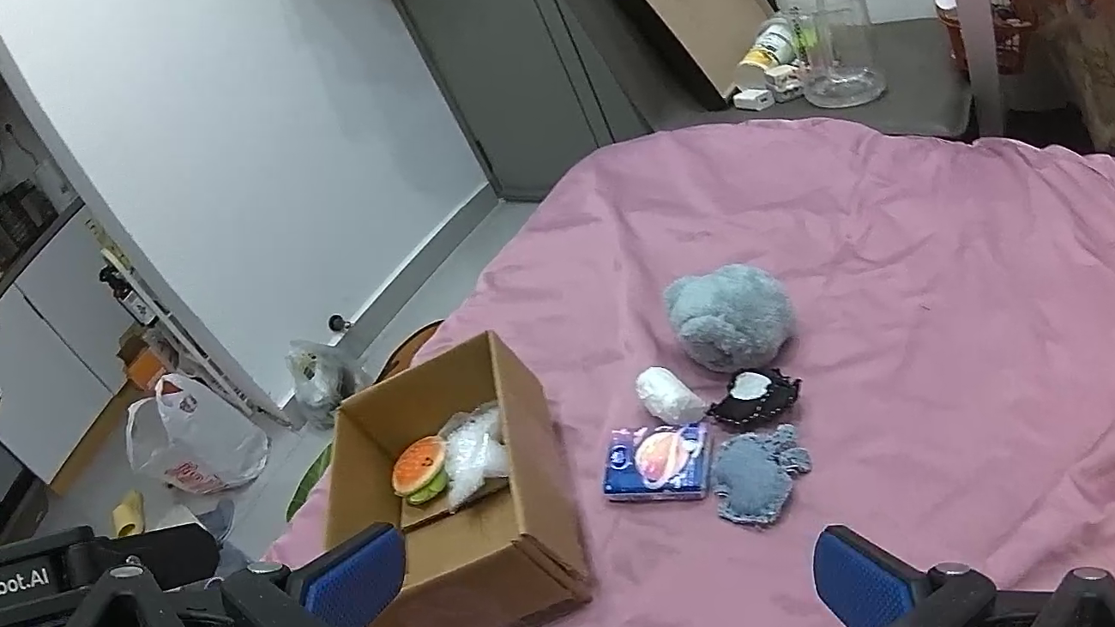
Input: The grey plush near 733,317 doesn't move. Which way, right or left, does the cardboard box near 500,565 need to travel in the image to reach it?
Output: right
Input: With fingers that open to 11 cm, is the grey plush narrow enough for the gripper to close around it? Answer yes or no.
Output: yes
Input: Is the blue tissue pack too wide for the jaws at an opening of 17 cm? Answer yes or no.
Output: no
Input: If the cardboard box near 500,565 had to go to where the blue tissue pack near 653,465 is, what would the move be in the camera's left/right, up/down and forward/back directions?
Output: 8.8 cm to the right; 4.4 cm up; 8.6 cm forward
